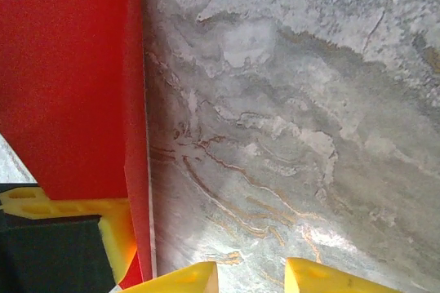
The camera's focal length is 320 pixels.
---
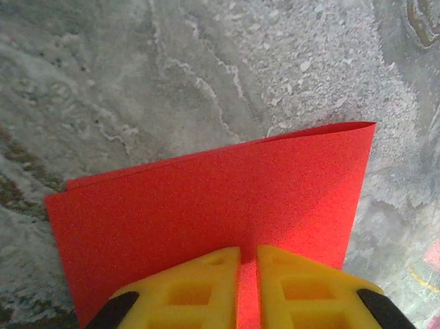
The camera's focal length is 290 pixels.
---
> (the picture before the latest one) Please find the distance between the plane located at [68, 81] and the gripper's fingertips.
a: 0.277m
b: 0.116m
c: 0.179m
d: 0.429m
b
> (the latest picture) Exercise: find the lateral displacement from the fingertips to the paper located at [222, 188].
0.006m left
